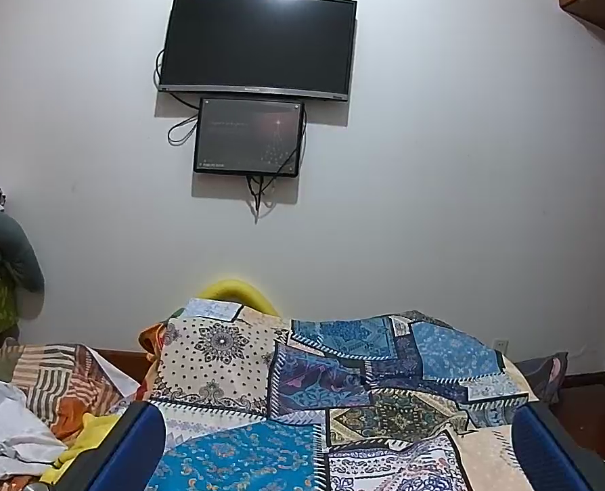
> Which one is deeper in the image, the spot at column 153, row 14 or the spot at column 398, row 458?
The spot at column 153, row 14, by depth.
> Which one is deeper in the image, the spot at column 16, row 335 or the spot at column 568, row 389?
The spot at column 568, row 389, by depth.
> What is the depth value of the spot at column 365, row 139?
Estimated at 1.62 m.
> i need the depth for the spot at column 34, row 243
The camera is 1.55 m from the spot at column 34, row 243.
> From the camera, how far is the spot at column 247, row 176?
Estimated at 1.60 m.
